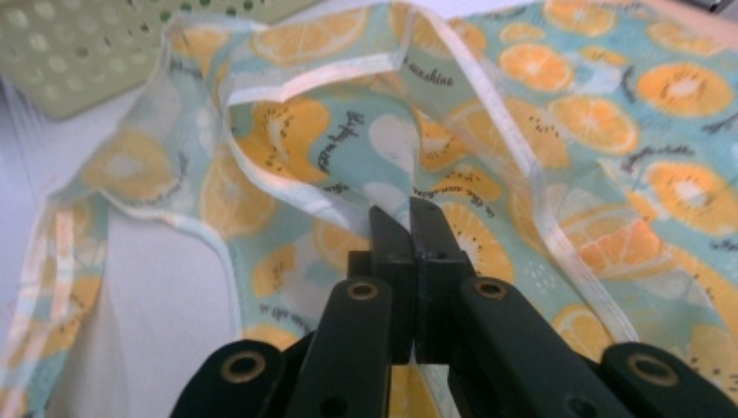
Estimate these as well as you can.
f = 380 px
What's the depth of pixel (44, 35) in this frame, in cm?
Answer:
The camera is 22.9 centimetres from pixel (44, 35).
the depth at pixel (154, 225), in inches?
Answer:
Approximately 8.5 inches.
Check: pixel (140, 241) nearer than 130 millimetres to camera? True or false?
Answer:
false
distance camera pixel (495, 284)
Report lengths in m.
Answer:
It's 0.074 metres away.
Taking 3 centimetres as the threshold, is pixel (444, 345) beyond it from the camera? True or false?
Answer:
true
